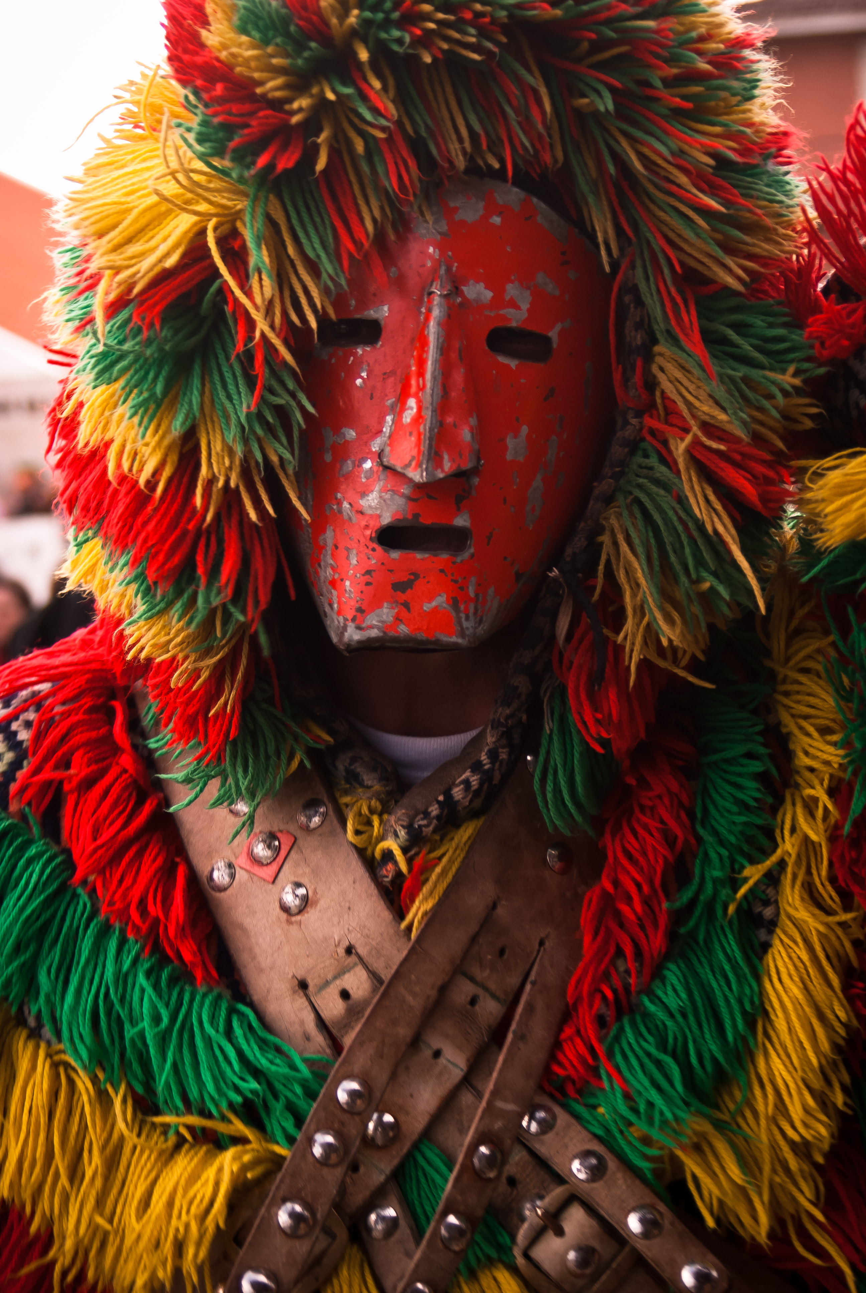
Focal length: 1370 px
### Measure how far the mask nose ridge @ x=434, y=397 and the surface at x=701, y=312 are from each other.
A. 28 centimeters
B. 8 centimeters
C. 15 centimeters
C. 15 centimeters

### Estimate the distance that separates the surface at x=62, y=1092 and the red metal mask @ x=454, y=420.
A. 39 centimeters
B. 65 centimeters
A. 39 centimeters

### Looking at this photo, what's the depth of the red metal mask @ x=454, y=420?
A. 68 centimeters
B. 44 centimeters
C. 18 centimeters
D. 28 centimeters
A. 68 centimeters

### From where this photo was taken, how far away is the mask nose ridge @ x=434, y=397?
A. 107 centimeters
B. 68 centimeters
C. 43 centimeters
B. 68 centimeters

